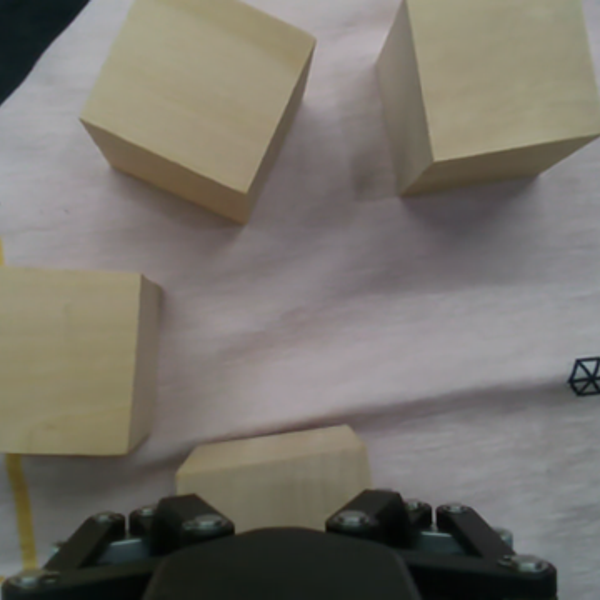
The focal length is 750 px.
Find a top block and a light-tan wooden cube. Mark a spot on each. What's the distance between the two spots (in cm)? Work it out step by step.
Top block: pixel (490, 94), depth ≈ 25.5 cm
Light-tan wooden cube: pixel (275, 480), depth ≈ 24.1 cm
Offset across the image ≈ 14.6 cm
Depth offset = 25.5 - 24.1 = 1.4 cm
Total distance = √(offset across the image² + depth offset²) = √(14.6² + 1.4²) = 14.7 cm
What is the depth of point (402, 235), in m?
0.307
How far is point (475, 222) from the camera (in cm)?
30.9
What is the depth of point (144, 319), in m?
0.258
